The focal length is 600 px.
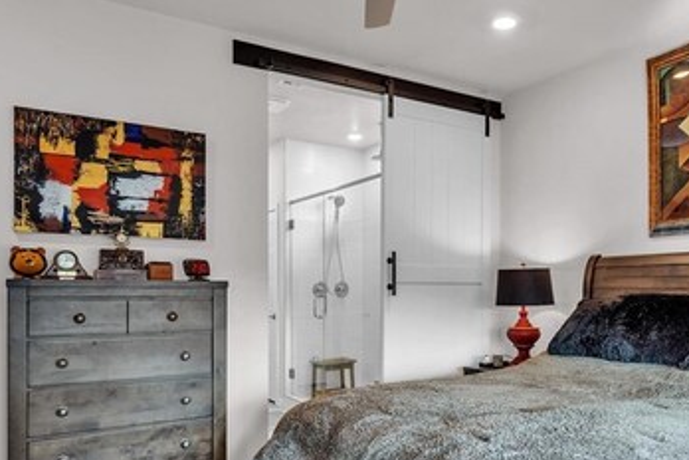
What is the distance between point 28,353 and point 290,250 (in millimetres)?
3519

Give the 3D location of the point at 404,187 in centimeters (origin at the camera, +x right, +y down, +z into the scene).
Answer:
(44, -29, 424)

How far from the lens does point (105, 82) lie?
10.8ft

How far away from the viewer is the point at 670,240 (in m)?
3.32

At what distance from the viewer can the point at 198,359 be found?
2.91 metres

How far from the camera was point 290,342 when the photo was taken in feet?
19.3

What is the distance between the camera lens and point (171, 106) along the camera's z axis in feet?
11.2

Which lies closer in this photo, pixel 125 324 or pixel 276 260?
pixel 125 324

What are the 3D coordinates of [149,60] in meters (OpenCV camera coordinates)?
(-1.02, -0.88, 3.40)

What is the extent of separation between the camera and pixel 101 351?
8.97 ft

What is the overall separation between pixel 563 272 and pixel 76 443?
3021mm

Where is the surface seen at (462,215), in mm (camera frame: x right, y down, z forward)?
(891, -103, 4467)

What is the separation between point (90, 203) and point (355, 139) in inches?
123

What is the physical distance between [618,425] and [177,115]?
2.72m

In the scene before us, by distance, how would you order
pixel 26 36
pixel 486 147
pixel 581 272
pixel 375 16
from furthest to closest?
pixel 486 147 → pixel 581 272 → pixel 26 36 → pixel 375 16

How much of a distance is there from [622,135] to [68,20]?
3.15 metres

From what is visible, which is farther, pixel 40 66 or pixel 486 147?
pixel 486 147

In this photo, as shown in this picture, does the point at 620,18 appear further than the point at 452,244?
No

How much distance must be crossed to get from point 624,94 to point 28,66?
3.29m

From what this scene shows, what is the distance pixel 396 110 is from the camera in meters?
4.26

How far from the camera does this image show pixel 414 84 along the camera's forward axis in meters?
4.30

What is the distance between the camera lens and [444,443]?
1.63 m

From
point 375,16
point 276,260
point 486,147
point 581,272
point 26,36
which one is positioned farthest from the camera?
point 276,260
